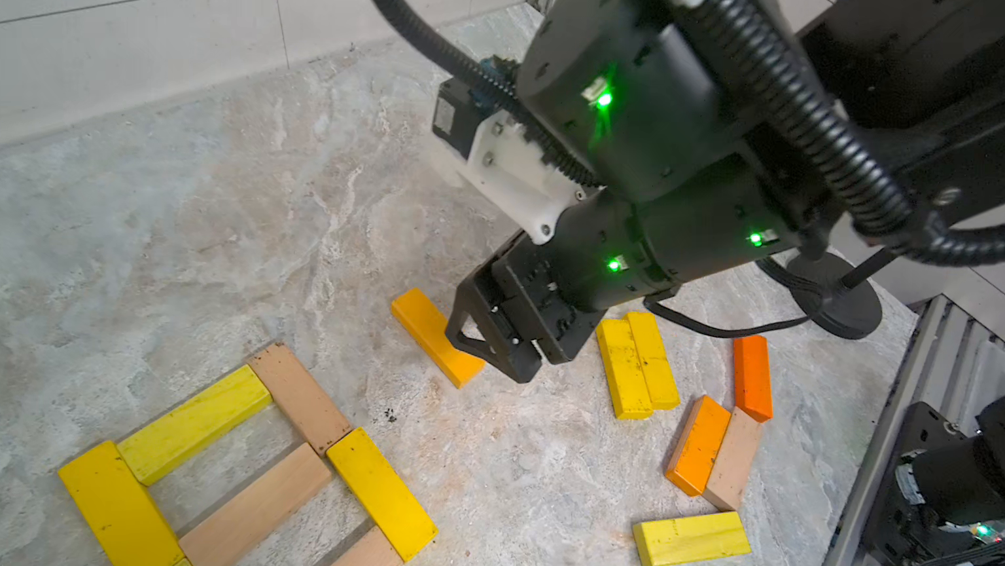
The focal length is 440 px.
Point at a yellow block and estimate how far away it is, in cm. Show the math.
Position in the image: (226, 403)
Edges: (182, 404), (208, 444)
Span in the image = sqrt((208 - 182)^2 + (444 - 404)^2) = 48 px
Actual span: about 3.2 cm
Distance = focal length * actual span / span in the image = 440 * 3.2 / 48 = 29.3 cm
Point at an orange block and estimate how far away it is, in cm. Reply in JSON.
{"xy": [688, 471], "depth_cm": 36.1}
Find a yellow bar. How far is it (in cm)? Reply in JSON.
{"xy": [125, 521], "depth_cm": 25.9}
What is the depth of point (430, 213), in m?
0.443
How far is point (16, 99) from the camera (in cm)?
37.4
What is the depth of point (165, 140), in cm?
41.3
